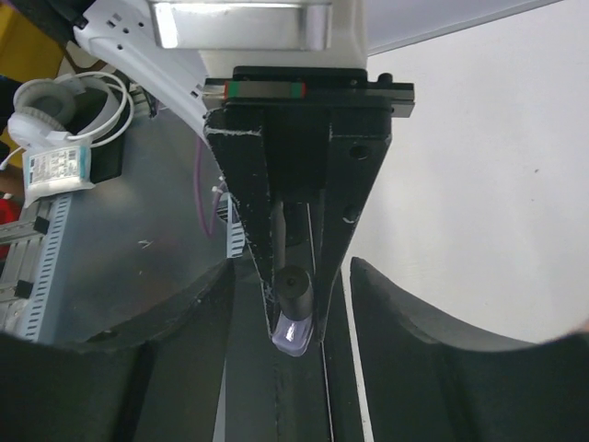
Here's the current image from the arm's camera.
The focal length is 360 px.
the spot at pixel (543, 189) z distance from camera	17.7 in
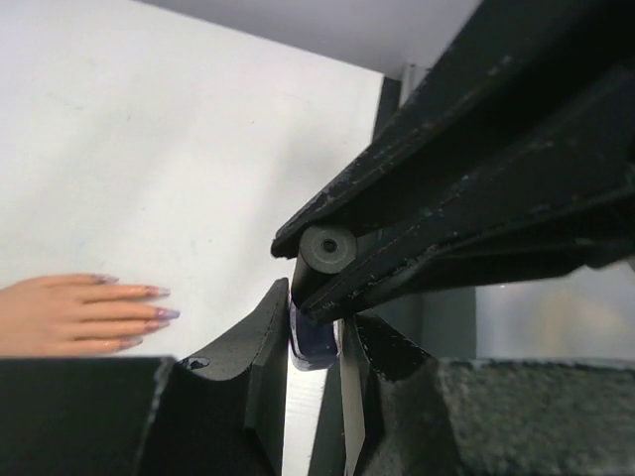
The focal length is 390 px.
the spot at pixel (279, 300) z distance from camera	4.8 in
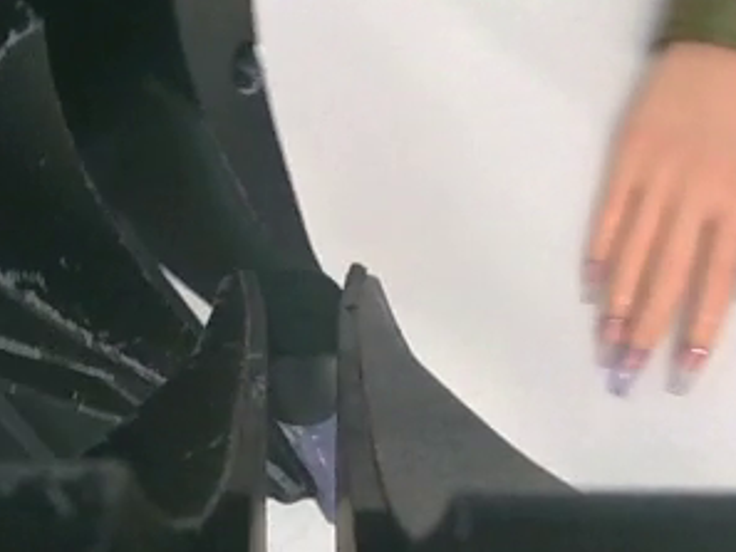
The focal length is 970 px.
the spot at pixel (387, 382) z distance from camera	3.9 in
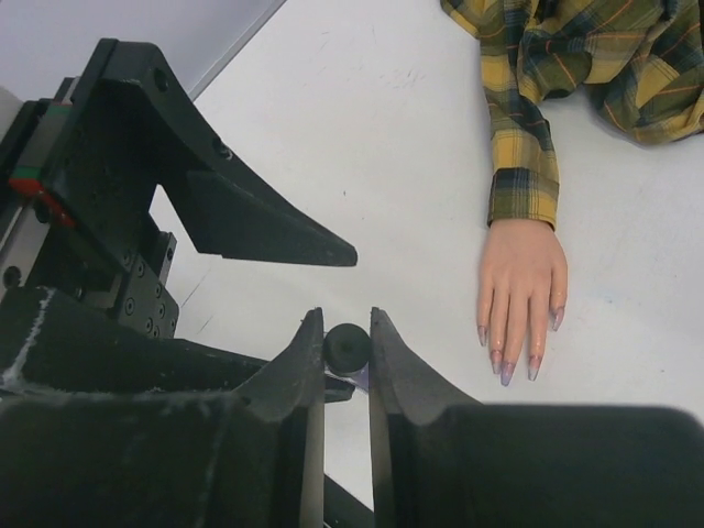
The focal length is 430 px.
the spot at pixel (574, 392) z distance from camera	16.2 in
